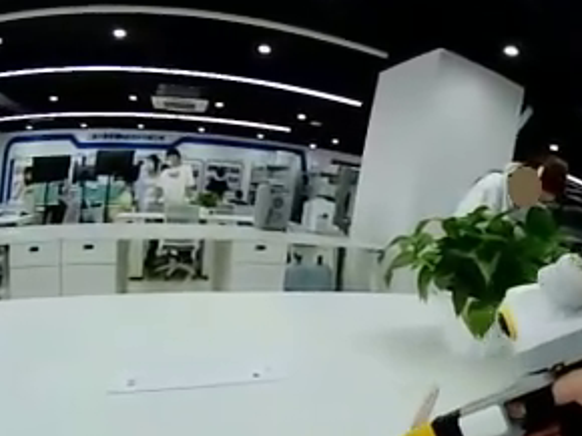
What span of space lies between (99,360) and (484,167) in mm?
3157

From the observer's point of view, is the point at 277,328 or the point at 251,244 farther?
the point at 251,244

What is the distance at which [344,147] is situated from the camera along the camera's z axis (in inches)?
233.48

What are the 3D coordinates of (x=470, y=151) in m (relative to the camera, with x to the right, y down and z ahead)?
(1.348, -0.565, 3.094)

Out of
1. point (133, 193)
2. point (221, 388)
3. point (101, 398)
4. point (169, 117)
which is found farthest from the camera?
point (169, 117)

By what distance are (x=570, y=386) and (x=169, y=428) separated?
0.436m

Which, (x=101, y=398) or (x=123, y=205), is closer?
(x=101, y=398)

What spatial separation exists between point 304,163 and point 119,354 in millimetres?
5343

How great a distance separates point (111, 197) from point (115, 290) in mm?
2870

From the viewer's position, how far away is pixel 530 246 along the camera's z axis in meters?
0.693

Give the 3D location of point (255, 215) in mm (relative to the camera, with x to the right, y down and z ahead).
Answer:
(-292, -25, 3520)

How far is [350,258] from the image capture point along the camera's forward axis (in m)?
3.787

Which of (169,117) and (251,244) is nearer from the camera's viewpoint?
(251,244)

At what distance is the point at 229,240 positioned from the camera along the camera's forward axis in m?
2.825

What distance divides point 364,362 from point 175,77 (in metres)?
5.256

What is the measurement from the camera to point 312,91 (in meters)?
5.225

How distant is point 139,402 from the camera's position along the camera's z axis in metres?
0.513

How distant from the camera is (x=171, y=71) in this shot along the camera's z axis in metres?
4.811

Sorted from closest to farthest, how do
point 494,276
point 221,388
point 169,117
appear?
point 221,388 → point 494,276 → point 169,117

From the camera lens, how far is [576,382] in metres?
0.205

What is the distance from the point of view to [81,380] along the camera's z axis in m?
0.562

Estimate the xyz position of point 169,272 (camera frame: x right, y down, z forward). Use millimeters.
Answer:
(-1399, 528, 4697)

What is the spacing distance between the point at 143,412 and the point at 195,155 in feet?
18.929
